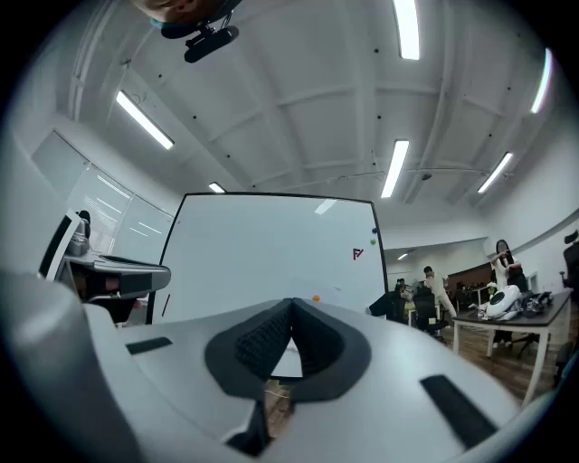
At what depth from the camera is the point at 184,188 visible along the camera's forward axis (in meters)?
3.357

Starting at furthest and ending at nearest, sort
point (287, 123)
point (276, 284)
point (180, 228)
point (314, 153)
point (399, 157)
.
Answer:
1. point (314, 153)
2. point (287, 123)
3. point (399, 157)
4. point (180, 228)
5. point (276, 284)

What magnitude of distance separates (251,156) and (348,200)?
2916mm

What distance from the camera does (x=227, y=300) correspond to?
538mm

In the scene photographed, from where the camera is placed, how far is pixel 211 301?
1.741 feet

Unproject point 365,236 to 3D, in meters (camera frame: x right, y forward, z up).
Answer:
(0.401, 0.677, -0.032)

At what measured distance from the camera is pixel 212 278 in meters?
0.574

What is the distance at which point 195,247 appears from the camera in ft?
2.088

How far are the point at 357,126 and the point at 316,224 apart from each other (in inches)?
102.12

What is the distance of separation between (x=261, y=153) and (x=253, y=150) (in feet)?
0.565

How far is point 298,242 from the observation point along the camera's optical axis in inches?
25.92

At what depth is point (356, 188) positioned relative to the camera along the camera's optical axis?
11.163 feet

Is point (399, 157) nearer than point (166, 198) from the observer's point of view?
Yes

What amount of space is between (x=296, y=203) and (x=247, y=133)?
255.0 cm

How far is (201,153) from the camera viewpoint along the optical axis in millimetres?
2395

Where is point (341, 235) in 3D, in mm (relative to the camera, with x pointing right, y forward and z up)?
(260, 678, -26)

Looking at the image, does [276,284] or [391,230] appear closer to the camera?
[276,284]
